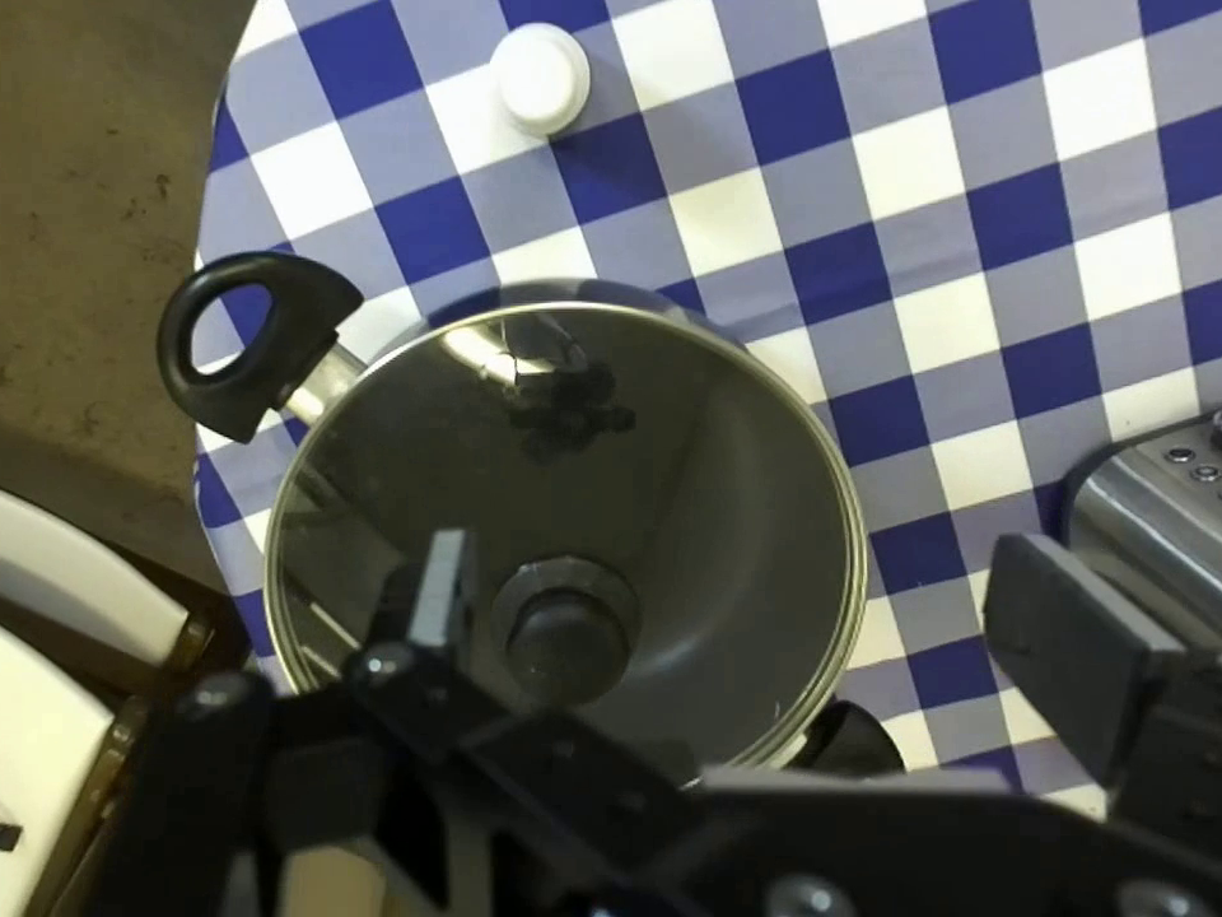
- camera range to the lid at (570, 428): 37.9 centimeters.
- the pot handle at (225, 396) width across: 5.6 centimeters.
- the pot handle at (225, 396) observed depth: 37.0 centimeters.
